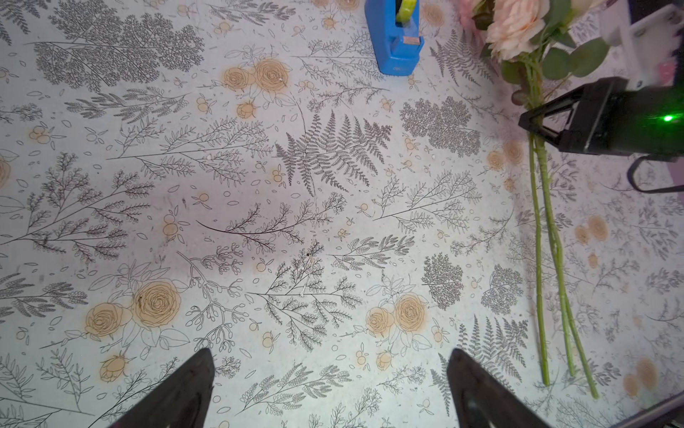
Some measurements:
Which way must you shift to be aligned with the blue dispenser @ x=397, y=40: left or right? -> right
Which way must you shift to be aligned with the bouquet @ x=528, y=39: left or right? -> right
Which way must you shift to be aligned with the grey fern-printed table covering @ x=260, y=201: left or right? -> left
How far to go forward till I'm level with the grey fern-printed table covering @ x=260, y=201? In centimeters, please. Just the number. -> 17.4
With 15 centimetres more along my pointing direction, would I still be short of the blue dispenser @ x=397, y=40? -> yes
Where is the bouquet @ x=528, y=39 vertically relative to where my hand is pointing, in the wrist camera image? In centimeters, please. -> 14.1 up
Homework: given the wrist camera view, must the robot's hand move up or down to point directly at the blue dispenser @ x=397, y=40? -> up
